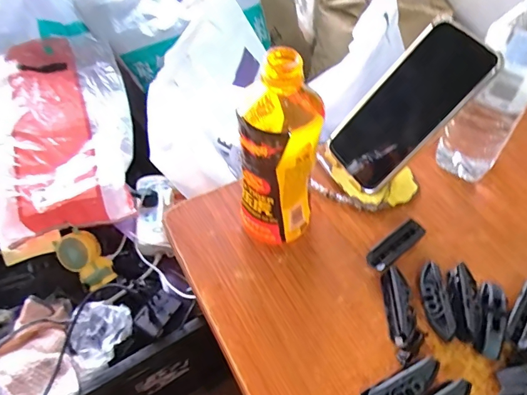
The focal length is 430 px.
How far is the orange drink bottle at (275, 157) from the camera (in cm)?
38.1
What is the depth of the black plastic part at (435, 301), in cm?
38.1
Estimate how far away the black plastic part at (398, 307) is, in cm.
37.7
